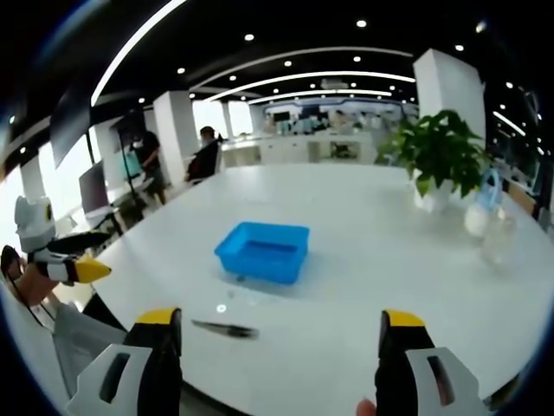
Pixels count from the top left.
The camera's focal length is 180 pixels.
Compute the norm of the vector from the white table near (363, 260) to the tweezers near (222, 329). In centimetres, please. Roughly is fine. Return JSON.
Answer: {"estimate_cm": 30}
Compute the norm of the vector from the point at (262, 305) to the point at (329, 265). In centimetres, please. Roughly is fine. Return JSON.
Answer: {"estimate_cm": 15}
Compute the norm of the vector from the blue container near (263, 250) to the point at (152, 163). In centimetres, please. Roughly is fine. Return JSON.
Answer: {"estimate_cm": 232}
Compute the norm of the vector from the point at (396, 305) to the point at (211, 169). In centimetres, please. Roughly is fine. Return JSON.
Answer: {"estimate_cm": 184}
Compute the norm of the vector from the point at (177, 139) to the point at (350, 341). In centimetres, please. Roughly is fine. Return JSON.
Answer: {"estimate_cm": 400}
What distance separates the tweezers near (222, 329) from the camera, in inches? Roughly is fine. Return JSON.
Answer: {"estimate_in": 10}
